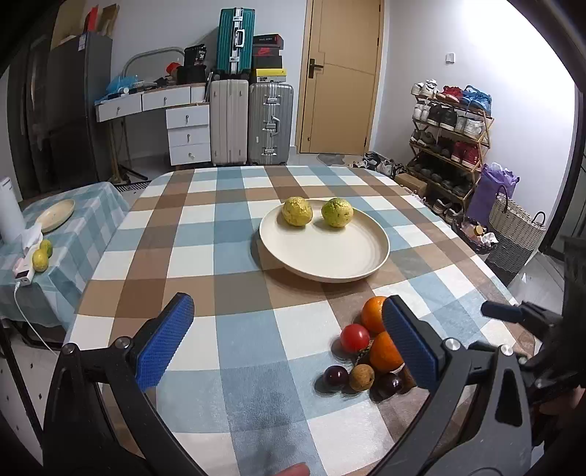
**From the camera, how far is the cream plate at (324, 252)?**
33 cm

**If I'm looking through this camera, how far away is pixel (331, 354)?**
20 cm

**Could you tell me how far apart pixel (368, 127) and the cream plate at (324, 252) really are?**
263 cm

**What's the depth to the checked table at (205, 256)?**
31 cm

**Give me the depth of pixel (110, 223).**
70 cm

